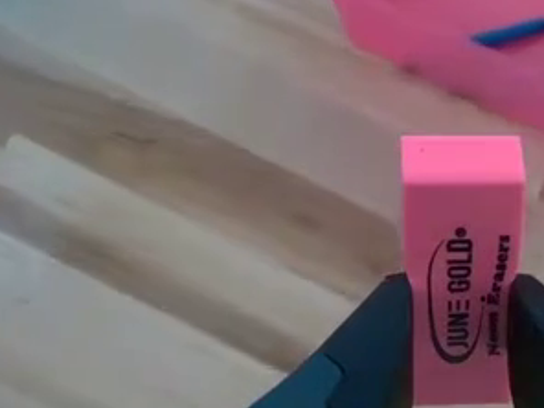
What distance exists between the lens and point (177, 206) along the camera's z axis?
0.31m

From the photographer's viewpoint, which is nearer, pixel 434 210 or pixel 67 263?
pixel 434 210

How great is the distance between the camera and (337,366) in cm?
7.1

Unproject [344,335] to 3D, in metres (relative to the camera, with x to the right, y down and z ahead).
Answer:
(0.010, 0.018, 0.080)

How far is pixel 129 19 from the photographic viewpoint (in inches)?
13.28

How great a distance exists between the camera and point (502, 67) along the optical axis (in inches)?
11.96

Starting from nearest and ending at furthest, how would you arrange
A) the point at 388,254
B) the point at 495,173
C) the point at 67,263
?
the point at 495,173, the point at 388,254, the point at 67,263

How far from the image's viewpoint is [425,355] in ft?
0.34

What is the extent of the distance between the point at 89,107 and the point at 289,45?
10.6cm

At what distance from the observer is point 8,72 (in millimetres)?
339

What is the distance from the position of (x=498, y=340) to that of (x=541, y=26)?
257mm

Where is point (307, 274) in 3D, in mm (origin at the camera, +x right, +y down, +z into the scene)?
(19, 35, 296)

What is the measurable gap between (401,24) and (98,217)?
18.3cm

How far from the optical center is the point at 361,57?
0.32 meters

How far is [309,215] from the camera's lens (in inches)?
11.89

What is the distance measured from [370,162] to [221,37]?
0.340 feet

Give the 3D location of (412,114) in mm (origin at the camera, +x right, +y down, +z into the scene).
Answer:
(74, -47, 306)

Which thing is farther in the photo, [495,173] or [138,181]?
[138,181]

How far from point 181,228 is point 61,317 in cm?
6.7

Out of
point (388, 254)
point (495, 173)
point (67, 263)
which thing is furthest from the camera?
point (67, 263)

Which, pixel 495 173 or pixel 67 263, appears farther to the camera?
pixel 67 263

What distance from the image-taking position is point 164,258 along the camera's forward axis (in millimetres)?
307

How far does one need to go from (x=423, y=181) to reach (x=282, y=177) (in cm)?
21.7
